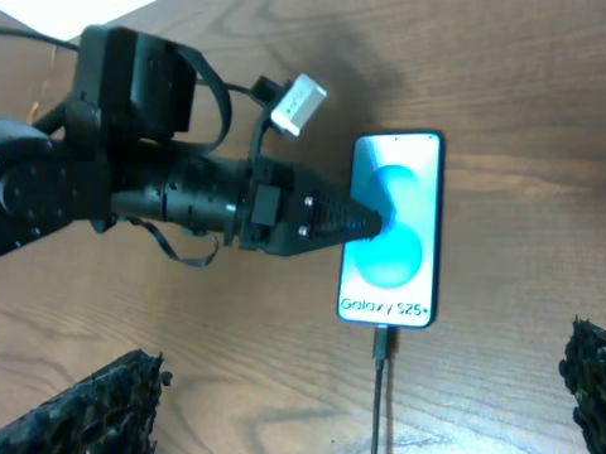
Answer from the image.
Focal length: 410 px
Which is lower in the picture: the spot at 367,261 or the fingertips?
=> the fingertips
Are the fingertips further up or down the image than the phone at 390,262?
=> down
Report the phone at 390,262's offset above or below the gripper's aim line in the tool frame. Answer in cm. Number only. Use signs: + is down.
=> 9.3
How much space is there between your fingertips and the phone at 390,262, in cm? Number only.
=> 23.8
